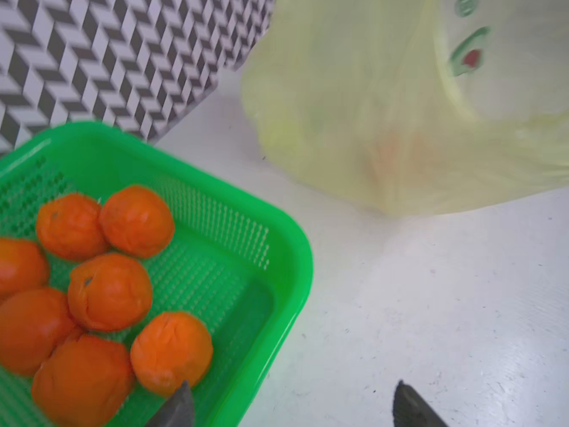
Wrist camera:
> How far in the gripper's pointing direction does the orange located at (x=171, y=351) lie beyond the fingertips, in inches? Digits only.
4.6
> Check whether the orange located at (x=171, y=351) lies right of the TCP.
No
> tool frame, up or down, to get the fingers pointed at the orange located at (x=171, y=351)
down
